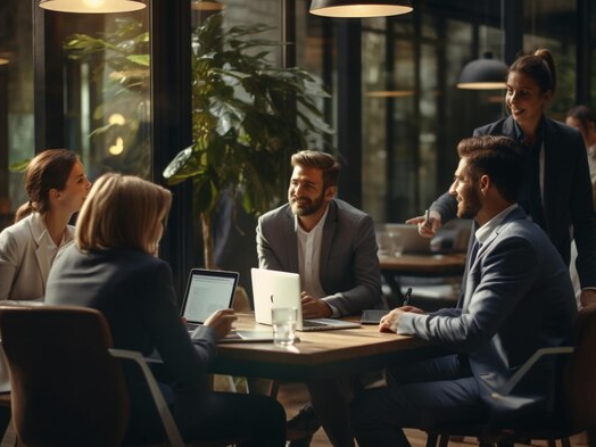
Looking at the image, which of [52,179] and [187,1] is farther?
[187,1]

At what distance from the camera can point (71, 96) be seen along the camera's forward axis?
4777 millimetres

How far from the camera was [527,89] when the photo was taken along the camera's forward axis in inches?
165

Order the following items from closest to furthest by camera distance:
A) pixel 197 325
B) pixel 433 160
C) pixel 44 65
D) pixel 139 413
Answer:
pixel 139 413
pixel 197 325
pixel 44 65
pixel 433 160

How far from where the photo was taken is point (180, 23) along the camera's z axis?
5230 millimetres

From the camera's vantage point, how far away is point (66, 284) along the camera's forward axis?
3143mm

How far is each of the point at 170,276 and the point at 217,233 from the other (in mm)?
3616

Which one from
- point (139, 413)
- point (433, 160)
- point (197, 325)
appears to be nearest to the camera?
point (139, 413)

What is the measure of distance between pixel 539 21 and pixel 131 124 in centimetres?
446

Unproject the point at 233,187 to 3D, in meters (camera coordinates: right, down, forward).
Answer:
(-0.33, -0.19, 5.76)

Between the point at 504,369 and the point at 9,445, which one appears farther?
the point at 9,445

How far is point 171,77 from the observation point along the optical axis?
5.22m

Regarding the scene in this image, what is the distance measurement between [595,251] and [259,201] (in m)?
1.94

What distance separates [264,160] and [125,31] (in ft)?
3.29

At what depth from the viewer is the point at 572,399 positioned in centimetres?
336

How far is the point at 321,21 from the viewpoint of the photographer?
735 cm

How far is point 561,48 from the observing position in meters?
9.07

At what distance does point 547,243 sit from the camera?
3.43m

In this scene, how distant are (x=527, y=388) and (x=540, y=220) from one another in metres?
1.10

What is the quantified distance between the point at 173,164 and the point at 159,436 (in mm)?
2063

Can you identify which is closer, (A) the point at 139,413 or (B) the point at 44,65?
(A) the point at 139,413

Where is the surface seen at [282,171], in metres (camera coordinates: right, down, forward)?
(-0.08, -0.27, 5.83)

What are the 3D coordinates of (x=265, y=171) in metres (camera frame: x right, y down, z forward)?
(-0.17, -0.27, 5.69)
